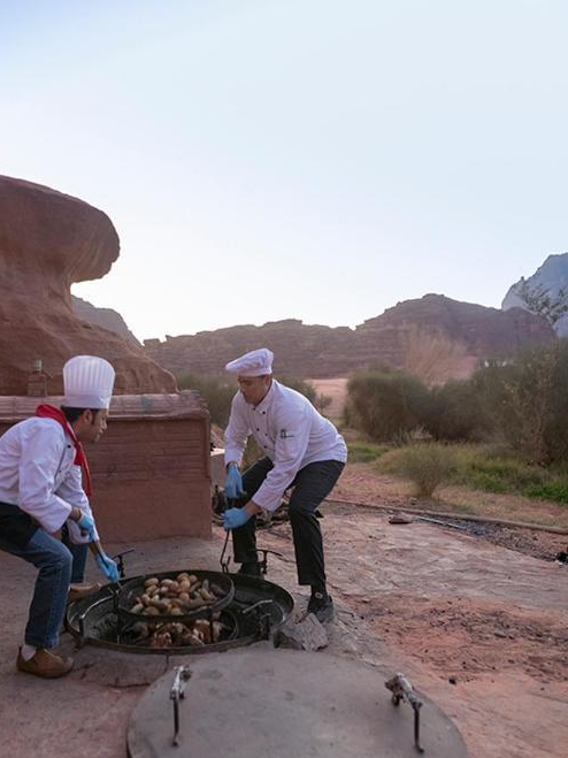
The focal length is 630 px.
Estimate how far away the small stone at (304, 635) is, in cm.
318.0
